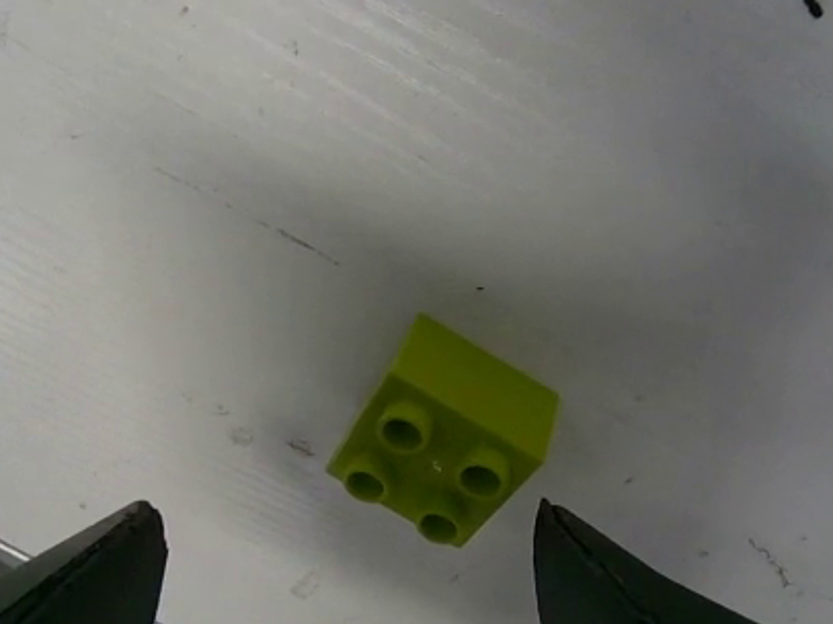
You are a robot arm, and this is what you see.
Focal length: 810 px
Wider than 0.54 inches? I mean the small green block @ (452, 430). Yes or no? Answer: Yes
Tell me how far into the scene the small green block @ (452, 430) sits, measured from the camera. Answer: 6 inches
